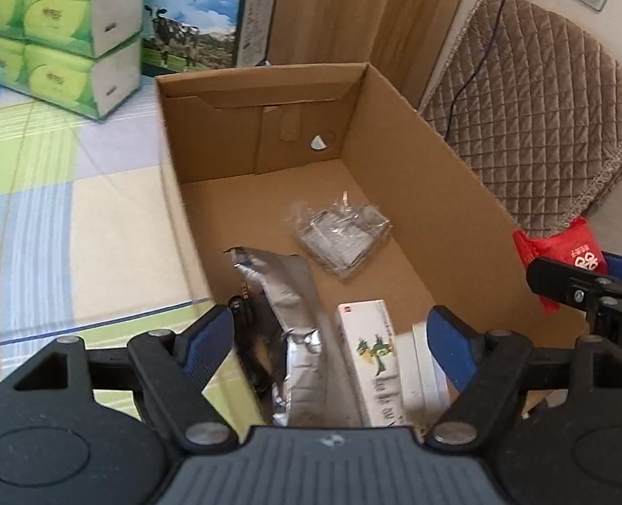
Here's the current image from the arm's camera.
> Estimate the distance from the camera to the point at x=198, y=238. I need it in m.
I'd say 0.38 m.
> Let me know the depth of the point at x=404, y=105. I need it in m.
I'd estimate 0.36 m.
> distance from camera to the point at x=523, y=145, in m?
Approximately 0.67 m.
> What is the Euclidean distance between the point at x=523, y=145 and the point at x=544, y=196, in m?
It comes to 0.10 m.
